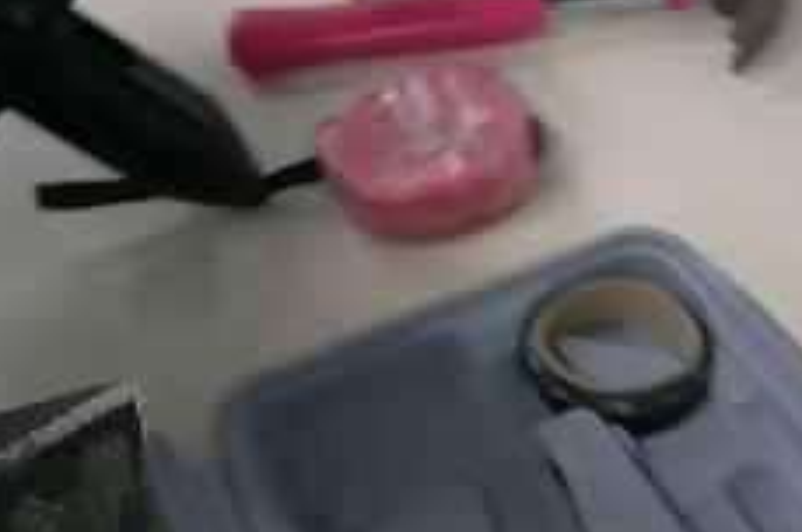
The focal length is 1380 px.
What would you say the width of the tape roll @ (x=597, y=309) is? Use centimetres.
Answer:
approx. 4.5 centimetres
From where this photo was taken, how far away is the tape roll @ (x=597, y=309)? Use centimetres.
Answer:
approx. 32.4 centimetres
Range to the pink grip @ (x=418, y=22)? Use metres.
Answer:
approx. 0.434 metres
